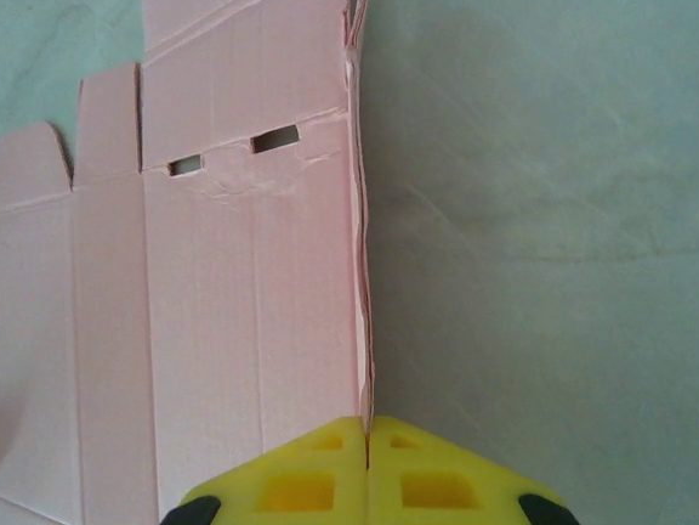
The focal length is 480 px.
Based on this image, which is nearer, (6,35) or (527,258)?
(527,258)

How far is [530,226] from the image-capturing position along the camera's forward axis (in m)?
0.11

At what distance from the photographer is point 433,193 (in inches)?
4.98

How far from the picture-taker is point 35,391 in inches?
8.60

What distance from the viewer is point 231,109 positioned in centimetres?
15.3

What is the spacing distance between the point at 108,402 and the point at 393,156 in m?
0.15

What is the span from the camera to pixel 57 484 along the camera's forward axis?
0.21 metres

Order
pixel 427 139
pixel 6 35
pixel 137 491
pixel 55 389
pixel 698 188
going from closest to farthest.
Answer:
pixel 698 188 → pixel 427 139 → pixel 137 491 → pixel 55 389 → pixel 6 35

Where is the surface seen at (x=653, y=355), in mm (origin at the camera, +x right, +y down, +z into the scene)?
(66, 20, 101)

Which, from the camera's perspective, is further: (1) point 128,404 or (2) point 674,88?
(1) point 128,404

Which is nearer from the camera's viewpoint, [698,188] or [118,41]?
[698,188]

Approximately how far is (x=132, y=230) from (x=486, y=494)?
0.16 metres

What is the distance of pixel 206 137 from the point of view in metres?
0.16

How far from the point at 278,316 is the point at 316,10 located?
0.292ft

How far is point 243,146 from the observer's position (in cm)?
14.9

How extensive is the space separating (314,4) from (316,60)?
17 mm

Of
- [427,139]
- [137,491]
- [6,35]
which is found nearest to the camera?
[427,139]

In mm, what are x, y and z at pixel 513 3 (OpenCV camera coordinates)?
(41, -64, 116)

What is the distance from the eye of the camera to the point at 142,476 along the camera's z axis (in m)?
0.18

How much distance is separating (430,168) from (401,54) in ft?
0.11

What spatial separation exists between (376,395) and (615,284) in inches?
2.69

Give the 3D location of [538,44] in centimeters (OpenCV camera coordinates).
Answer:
(4.5, -5.2, 11.3)

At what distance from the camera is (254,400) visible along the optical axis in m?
0.14
